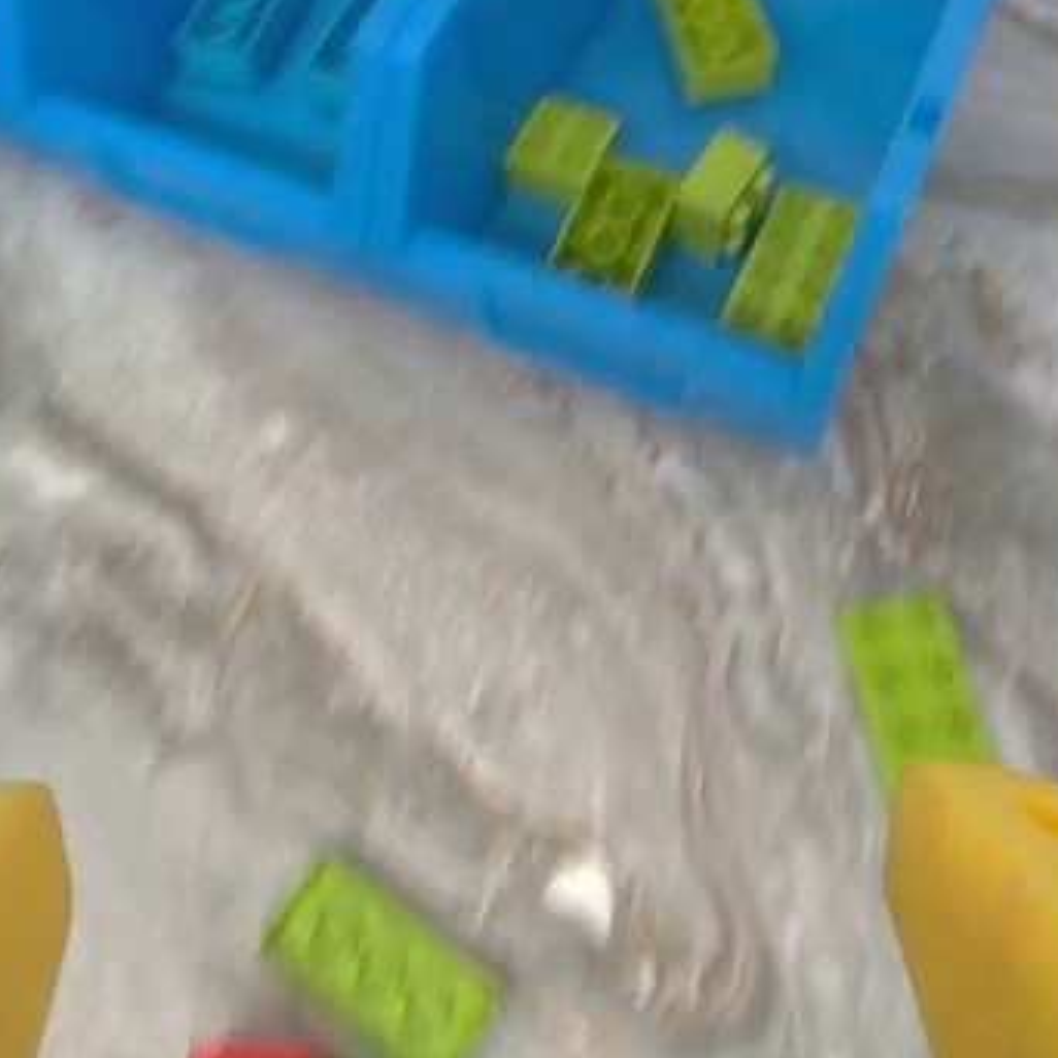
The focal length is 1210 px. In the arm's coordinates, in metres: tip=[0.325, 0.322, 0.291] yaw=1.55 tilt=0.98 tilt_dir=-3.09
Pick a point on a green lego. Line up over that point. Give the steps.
Green lego: pixel (614, 236)
Spot straight below the gripper: (588, 1005)
Error right in the picture ≈ 0.025 m
Error up in the picture ≈ 0.236 m
Picture right, in the arm's axes = (cos(yaw), sin(yaw)) = (cos(1.55), sin(1.55)) = (0.021, 1.000)
Picture up, in the arm's axes = (-sin(yaw), cos(yaw)) = (-1.000, 0.021)
Move = error right * picture right + error up * picture up = 0.025 * (0.021, 1.000) + 0.236 * (-1.000, 0.021) = (-0.235, 0.030) m
Goal = tip + move = (0.325, 0.322) + (-0.235, 0.030) = (0.090, 0.352) m
Distance to move = sqrt((-0.235)^2 + 0.030^2) = 0.237 m
Lined up to begin with (within 0.02 m)? 0.237 >= 0.02, so no
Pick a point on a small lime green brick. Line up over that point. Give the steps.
Small lime green brick: pixel (716, 29)
Spot straight below the gripper: (588, 1005)
Error right in the picture ≈ 0.070 m
Error up in the picture ≈ 0.324 m
Picture right, in the arm's axes = (cos(yaw), sin(yaw)) = (cos(1.55), sin(1.55)) = (0.021, 1.000)
Picture up, in the arm's axes = (-sin(yaw), cos(yaw)) = (-1.000, 0.021)
Move = error right * picture right + error up * picture up = 0.070 * (0.021, 1.000) + 0.324 * (-1.000, 0.021) = (-0.323, 0.077) m
Goal = tip + move = (0.325, 0.322) + (-0.323, 0.077) = (0.002, 0.399) m
Distance to move = sqrt((-0.323)^2 + 0.077^2) = 0.332 m
Lined up to begin with (within 0.02 m)? 0.332 >= 0.02, so no
